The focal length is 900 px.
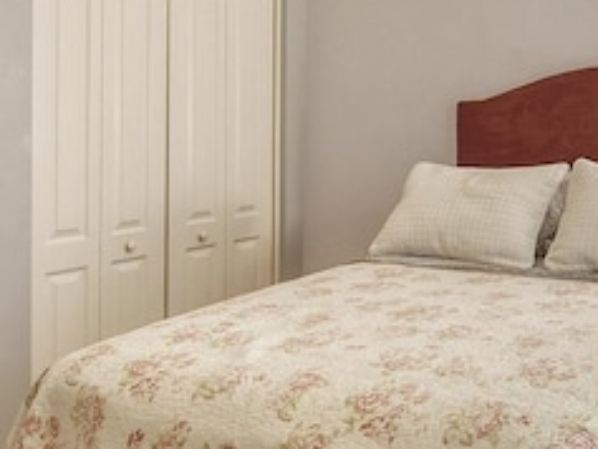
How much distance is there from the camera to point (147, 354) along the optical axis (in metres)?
2.05

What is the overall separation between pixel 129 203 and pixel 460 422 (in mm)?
2251

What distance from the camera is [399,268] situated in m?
2.93

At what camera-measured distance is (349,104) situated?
401 cm

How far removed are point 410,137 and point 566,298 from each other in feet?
5.26

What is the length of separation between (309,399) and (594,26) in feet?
7.04

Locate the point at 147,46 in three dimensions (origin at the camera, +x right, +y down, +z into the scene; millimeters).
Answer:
(-553, -677, 3555)

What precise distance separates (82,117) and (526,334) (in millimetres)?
1967

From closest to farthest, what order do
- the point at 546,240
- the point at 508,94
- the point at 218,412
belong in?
the point at 218,412 < the point at 546,240 < the point at 508,94

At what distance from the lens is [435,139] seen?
147 inches

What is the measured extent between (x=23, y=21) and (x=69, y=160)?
506 mm

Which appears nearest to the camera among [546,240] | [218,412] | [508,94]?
[218,412]

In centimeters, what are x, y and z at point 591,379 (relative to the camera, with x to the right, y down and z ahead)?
(56, 30, 169)

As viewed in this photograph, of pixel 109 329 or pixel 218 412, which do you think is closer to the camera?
pixel 218 412

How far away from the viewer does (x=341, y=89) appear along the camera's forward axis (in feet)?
13.2

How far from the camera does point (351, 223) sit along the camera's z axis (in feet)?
13.3

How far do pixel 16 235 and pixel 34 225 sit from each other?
106mm

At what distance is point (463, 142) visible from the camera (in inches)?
140

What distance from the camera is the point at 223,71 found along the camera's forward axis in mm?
3865

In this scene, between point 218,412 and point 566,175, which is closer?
point 218,412

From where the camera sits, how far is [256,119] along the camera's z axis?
4.03m

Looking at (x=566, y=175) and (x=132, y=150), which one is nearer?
(x=566, y=175)

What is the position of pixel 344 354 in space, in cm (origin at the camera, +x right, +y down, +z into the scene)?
(10, 27, 195)
